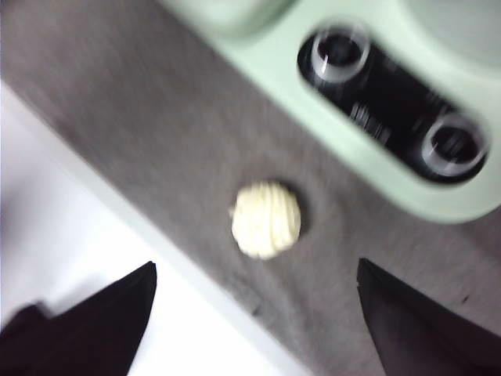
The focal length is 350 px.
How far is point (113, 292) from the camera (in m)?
0.097
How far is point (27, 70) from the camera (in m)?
0.316
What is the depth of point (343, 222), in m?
0.279
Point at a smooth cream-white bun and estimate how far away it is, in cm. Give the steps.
Position in the image: (267, 215)
Edge pixels: (266, 182), (266, 258)
Size in the image = 258 - 182 = 76 px
Real size ≈ 5.8 cm
Depth = focal length * real size / size in the image = 350 * 5.8 / 76 = 26.7 cm
